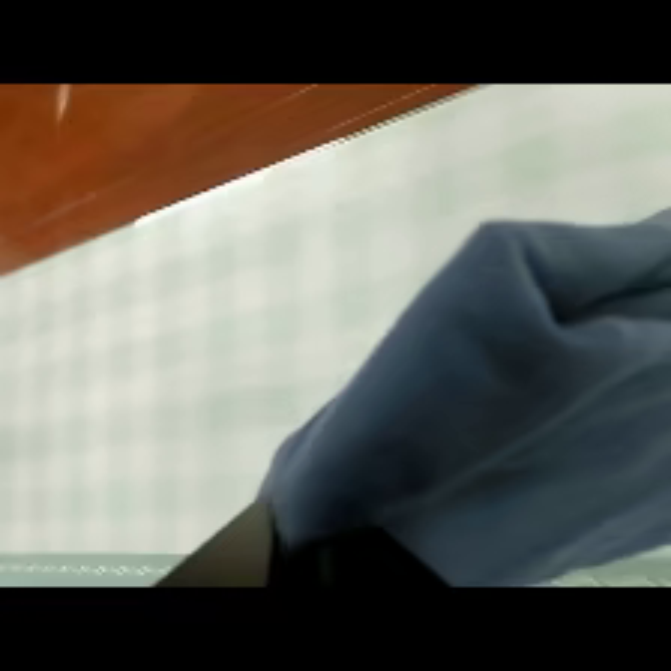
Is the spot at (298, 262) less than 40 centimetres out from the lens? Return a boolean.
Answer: false
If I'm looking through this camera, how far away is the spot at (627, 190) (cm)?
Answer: 48 centimetres or so.
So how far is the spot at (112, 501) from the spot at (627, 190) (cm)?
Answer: Approximately 59 centimetres.
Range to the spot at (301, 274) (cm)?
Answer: Looks like 64 centimetres.
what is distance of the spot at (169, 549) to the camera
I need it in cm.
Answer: 71 centimetres from the camera.
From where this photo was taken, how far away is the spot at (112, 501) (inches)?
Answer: Its depth is about 30 inches.
